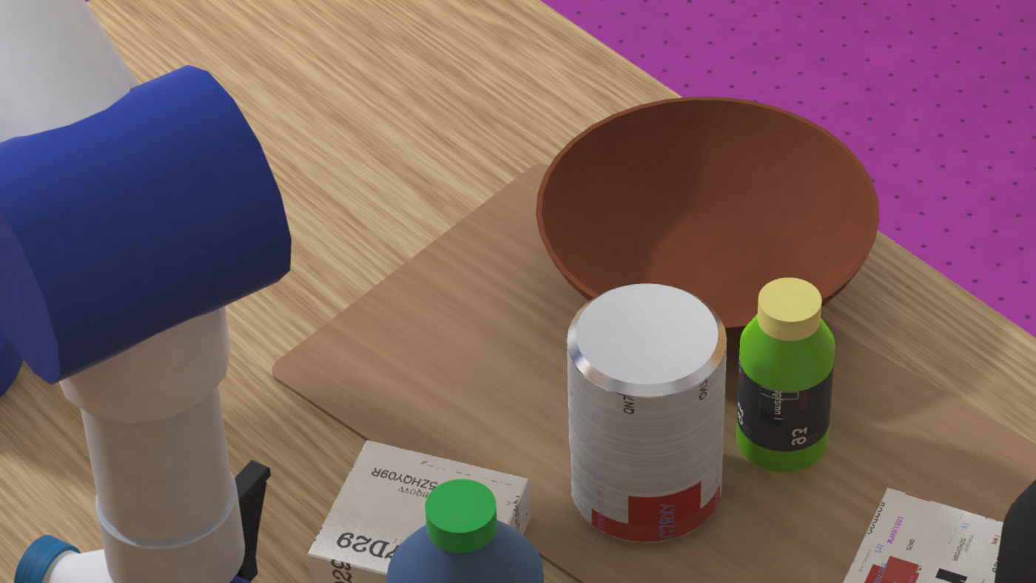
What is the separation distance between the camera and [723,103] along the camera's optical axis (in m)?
1.494

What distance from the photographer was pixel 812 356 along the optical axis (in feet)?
4.323

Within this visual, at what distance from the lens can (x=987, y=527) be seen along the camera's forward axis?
129.9cm

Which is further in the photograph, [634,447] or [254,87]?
[254,87]

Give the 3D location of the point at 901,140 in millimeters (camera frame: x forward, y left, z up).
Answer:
(2956, -410, 162)

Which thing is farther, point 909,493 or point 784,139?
point 784,139

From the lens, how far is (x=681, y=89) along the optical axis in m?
3.026

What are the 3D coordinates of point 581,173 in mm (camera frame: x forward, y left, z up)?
(1477, -34, 63)

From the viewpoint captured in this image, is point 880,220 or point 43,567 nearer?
point 43,567

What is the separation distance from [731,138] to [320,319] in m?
0.244

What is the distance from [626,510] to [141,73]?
1.502 feet

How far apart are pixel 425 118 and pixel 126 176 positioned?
609 millimetres

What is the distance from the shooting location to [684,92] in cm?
302.2

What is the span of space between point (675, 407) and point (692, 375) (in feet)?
0.055

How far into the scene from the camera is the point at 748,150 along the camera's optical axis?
4.913 ft

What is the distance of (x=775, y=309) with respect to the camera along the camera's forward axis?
1309 millimetres

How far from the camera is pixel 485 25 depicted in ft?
5.338
